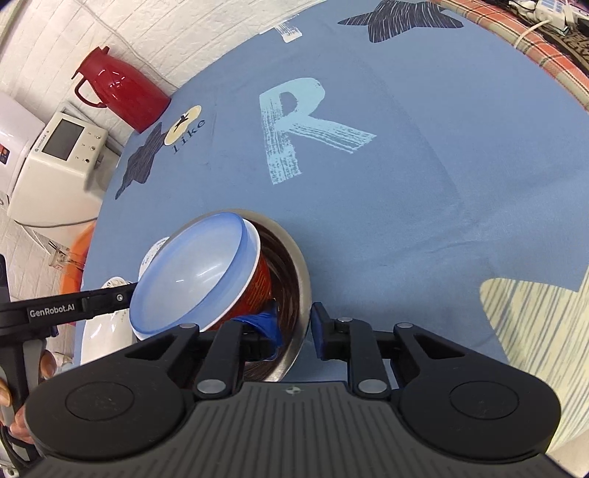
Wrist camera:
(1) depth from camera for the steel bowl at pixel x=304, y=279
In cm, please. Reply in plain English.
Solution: The z-distance from the camera to the steel bowl at pixel x=304, y=279 is 13.9 cm.
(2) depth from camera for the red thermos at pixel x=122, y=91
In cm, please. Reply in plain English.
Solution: The z-distance from the camera to the red thermos at pixel x=122, y=91 is 54.6 cm.
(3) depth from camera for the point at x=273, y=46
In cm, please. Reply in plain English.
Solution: The z-distance from the camera to the point at x=273, y=46 is 47.6 cm.
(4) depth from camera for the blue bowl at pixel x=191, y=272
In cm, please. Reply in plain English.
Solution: The z-distance from the camera to the blue bowl at pixel x=191, y=272 is 17.7 cm.
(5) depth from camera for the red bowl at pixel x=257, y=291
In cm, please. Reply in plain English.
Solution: The z-distance from the camera to the red bowl at pixel x=257, y=291 is 12.7 cm.
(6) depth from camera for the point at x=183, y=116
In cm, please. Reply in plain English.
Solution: The z-distance from the camera to the point at x=183, y=116 is 52.6 cm.
